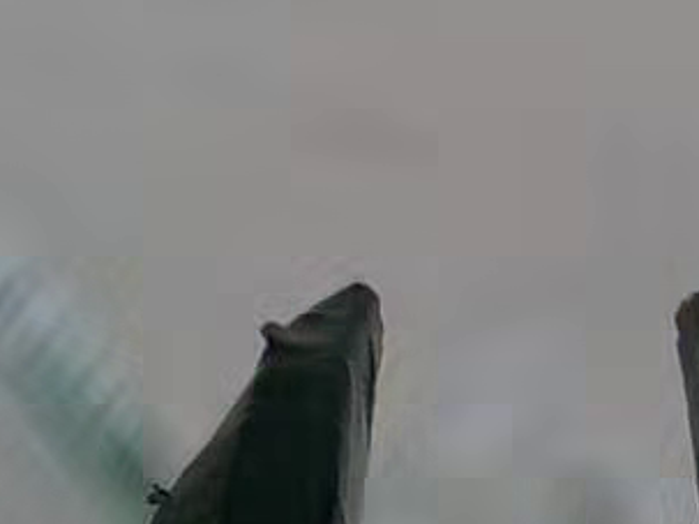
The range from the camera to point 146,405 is 19.8 cm.
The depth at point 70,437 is 19.5 cm.
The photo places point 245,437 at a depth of 7.7 cm.
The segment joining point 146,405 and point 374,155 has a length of 9.7 cm.
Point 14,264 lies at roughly 22.5 cm from the camera.
